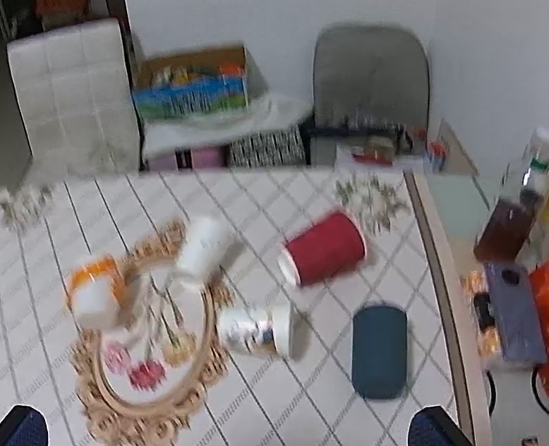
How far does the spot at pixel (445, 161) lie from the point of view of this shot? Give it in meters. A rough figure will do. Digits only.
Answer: 1.17
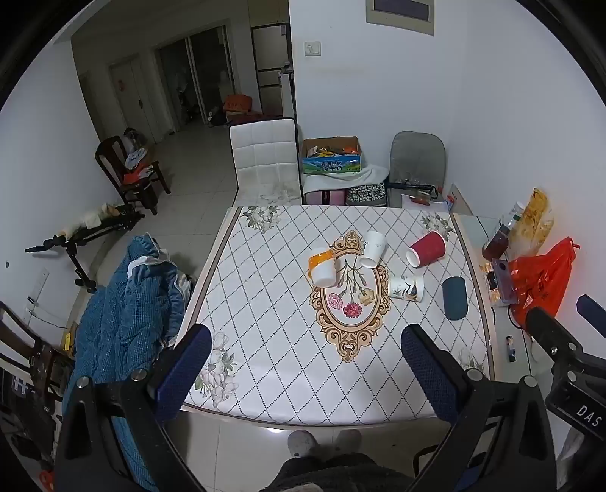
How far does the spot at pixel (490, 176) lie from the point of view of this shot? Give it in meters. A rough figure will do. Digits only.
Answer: 0.74
